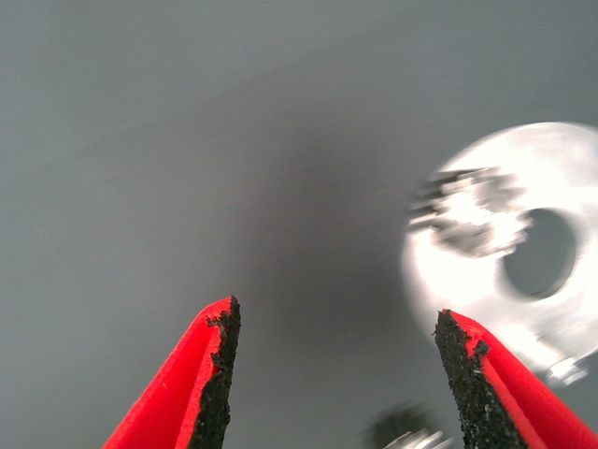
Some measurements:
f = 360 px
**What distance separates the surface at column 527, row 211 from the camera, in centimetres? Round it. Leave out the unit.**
19

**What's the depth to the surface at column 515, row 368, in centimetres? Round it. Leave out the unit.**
7

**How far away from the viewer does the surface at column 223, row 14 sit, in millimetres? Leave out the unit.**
167

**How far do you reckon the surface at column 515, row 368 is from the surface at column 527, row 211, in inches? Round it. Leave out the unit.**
6

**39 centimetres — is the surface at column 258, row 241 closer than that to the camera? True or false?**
True

